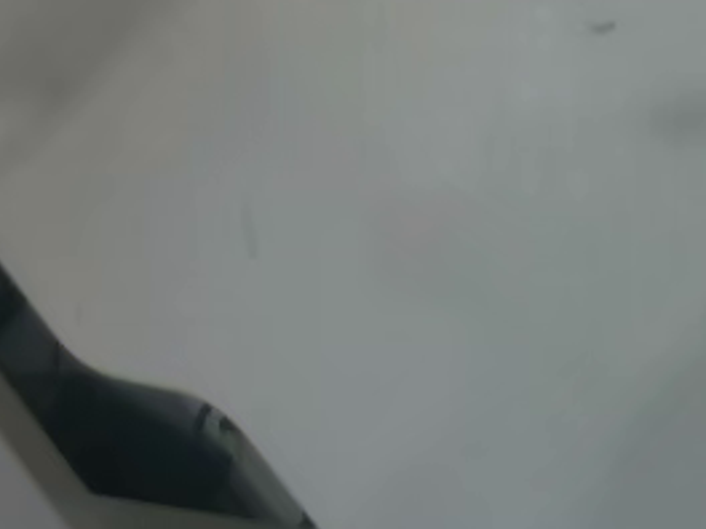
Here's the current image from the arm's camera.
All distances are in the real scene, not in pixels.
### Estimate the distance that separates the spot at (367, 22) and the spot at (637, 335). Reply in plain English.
About 117 millimetres.

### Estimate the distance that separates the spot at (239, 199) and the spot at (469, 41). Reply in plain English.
About 75 millimetres.

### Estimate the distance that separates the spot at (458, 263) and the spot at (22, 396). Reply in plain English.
About 665 millimetres.

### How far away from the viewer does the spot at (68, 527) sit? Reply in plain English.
Somewhere near 902 millimetres.

